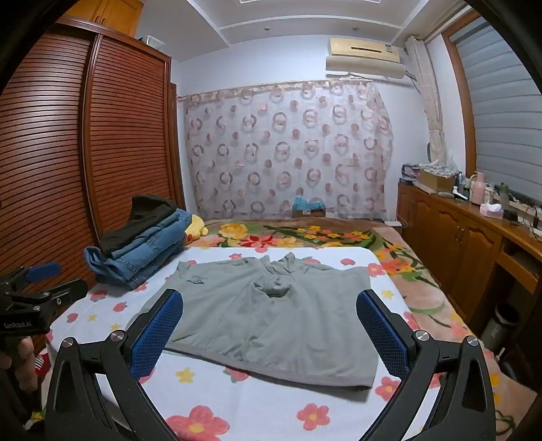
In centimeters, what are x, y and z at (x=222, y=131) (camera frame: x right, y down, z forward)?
(-50.1, -110.5, 219.4)

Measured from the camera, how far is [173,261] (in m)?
0.539

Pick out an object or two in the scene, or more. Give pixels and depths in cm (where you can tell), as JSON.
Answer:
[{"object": "white sheet", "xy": [253, 406], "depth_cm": 16.5}, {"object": "black garment", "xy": [134, 224]}]

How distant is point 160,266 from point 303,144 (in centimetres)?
197.5

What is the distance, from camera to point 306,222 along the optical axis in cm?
161.9

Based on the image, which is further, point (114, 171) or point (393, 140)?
point (393, 140)

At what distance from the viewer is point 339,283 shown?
39.5 centimetres

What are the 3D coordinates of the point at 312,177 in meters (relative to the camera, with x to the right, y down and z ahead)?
(0.451, -0.560, 2.193)

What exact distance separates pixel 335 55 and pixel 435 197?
1.650 meters

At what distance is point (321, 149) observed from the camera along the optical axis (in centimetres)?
208.0

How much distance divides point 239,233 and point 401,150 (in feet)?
6.086

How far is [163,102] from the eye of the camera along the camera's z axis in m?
1.173

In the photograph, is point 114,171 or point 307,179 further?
point 307,179

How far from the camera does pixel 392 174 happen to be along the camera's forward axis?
1.972m

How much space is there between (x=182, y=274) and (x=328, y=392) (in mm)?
391

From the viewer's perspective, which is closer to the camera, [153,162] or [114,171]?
[114,171]

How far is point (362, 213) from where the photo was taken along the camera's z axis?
214.7 centimetres

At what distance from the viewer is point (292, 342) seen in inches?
9.88
